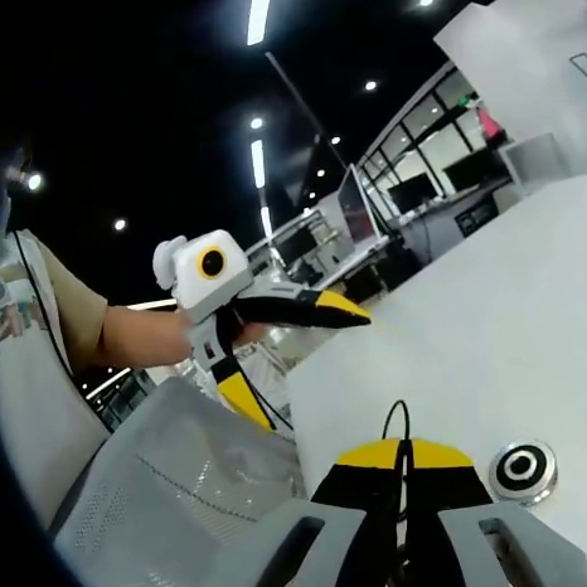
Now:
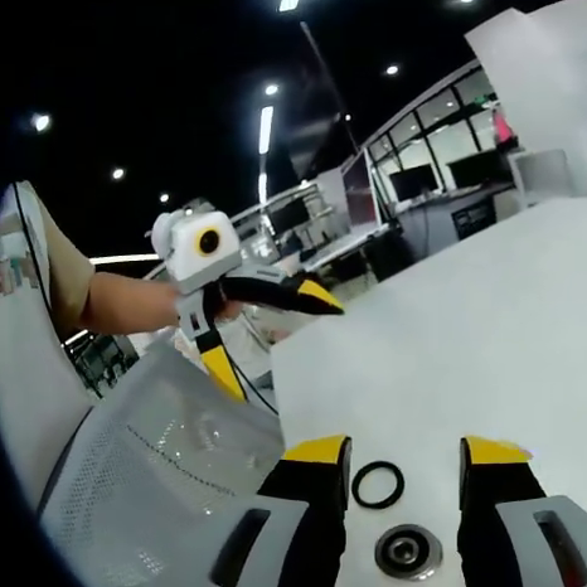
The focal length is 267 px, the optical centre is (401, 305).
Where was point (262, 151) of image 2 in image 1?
[259, 185]
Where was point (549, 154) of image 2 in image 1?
[539, 140]
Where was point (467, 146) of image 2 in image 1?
[459, 149]
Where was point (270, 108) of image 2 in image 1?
[258, 142]
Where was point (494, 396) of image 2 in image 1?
[506, 387]
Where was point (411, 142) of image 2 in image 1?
[404, 155]
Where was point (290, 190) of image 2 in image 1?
[294, 220]
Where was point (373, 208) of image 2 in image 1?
[370, 223]
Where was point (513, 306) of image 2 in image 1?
[519, 294]
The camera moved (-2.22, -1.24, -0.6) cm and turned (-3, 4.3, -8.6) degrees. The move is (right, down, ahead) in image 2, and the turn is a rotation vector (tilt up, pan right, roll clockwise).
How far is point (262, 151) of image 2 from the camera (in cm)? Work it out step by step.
In image 1: (259, 185)
Lens distortion: too large to triangulate
Depth ≈ 266.1 cm
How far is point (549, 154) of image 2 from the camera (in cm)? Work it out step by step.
In image 1: (539, 140)
Lens distortion: too large to triangulate
Depth ≈ 130.8 cm
